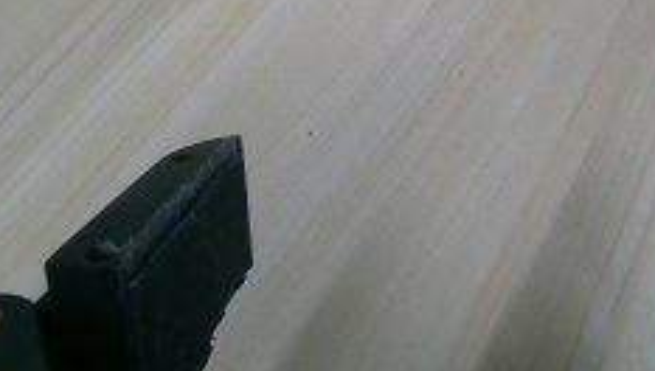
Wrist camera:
Can you tell how far the point at <330, 1> is from the camera in millimeters? No need to be exact.

162mm

Please give distance of the point at <153, 15> from the point at <186, 66>. (Unit: millimeters) No need to be exact.

19mm

For this image, determine the depth of the point at <186, 66>. (Unit: millimeters) No need to be exact.

158mm

Determine the additional camera distance of the point at <479, 80> over the point at <538, 330>. (Unit: millimeters) No need to be exact.

23mm

